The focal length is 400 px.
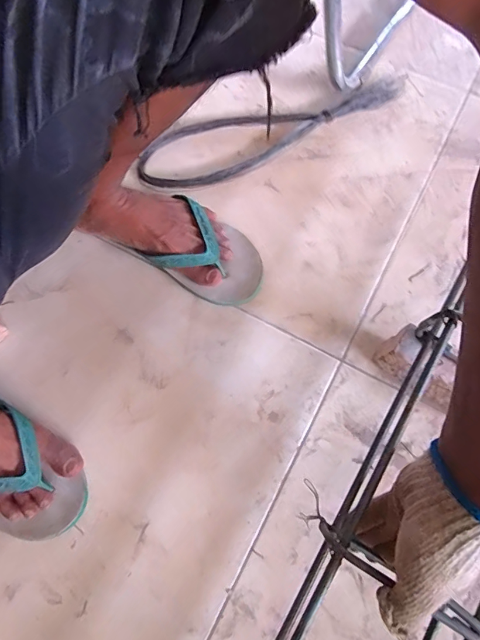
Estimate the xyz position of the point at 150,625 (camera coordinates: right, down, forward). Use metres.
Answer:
(-0.097, 0.332, 0.437)

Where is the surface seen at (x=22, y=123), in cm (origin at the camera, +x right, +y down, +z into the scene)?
(-14.3, -12.9, 26.4)

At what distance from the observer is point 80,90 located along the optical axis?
23.5cm

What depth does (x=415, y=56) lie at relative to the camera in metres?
0.67

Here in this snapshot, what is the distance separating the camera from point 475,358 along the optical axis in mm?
247

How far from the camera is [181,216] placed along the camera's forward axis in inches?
21.47

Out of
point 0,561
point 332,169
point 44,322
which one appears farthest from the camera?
point 332,169

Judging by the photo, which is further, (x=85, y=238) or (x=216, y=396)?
(x=85, y=238)

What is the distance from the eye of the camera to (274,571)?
1.480 feet

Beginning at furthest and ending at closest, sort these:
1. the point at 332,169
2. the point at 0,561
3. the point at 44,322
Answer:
the point at 332,169 → the point at 44,322 → the point at 0,561

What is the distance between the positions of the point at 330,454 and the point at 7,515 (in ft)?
1.25

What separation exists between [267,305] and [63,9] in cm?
40.0

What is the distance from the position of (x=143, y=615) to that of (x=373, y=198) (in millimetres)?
608

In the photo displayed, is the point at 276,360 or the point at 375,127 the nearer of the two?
the point at 276,360

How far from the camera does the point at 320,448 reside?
49.3cm

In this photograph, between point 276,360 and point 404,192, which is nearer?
point 276,360

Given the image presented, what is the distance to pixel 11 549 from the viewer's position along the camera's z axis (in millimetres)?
463

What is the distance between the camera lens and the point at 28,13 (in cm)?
20.9

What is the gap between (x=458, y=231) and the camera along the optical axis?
0.57m

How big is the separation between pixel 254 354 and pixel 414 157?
1.280ft

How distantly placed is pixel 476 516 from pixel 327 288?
0.35 m

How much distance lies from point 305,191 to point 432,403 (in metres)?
0.34

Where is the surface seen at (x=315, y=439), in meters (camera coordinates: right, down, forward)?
(0.094, 0.148, 0.497)
